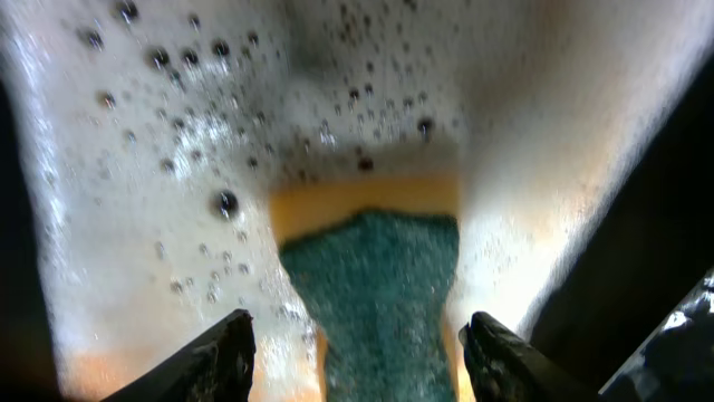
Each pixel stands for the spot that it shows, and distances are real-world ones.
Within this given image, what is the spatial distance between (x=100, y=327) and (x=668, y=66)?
0.204 m

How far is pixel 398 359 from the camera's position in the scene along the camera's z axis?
0.406 feet

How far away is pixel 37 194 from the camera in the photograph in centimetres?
11.0

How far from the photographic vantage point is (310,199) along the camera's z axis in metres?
0.114

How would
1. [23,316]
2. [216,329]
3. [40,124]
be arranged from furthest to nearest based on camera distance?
1. [23,316]
2. [40,124]
3. [216,329]

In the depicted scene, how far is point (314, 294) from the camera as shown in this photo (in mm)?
119

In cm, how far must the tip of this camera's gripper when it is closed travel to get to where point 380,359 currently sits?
3.6

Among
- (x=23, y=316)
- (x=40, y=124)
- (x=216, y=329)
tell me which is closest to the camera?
(x=216, y=329)

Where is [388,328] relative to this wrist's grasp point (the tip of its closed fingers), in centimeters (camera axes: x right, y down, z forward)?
(1.1, 0.9, 2.5)

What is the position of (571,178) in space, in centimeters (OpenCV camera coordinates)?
(6.5, -0.7, 11.1)

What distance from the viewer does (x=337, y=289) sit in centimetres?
11.7

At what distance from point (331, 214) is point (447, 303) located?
0.057m

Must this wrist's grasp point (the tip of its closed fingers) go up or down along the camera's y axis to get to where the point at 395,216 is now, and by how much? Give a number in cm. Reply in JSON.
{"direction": "up", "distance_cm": 2.9}

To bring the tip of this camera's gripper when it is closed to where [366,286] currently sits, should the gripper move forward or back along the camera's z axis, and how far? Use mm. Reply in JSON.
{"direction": "forward", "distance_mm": 21}

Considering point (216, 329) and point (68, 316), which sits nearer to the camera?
point (216, 329)

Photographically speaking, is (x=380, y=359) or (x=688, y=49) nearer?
(x=688, y=49)

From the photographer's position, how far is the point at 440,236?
4.57 inches

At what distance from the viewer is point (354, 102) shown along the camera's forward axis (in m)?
0.100

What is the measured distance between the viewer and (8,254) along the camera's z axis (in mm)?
117

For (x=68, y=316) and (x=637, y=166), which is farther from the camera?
(x=68, y=316)

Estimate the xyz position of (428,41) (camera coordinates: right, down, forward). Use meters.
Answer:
(0.018, -0.041, 0.092)

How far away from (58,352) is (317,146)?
13.5cm

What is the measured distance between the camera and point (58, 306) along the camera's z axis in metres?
0.131

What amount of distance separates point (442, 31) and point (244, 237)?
0.280 feet

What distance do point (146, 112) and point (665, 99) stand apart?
0.144 m

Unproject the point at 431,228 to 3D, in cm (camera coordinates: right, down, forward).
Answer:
(2.3, 0.8, 11.4)

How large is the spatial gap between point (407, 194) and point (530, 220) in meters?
0.042
